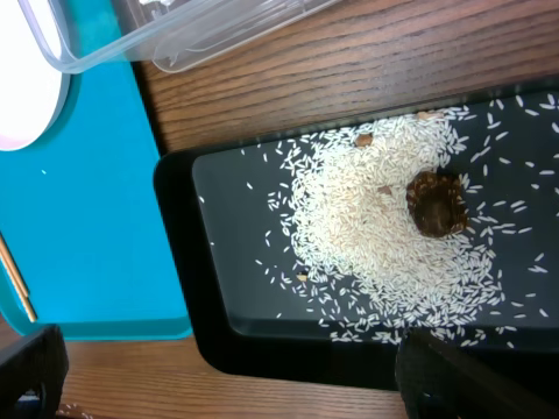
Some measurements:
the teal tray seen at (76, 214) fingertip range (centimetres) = 32.9
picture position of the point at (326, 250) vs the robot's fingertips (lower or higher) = higher
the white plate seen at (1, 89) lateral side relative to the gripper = left
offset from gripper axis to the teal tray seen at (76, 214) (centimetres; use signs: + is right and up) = -15.8, -9.4
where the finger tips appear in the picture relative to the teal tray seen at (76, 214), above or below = below
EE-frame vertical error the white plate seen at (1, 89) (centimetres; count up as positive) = 2.5
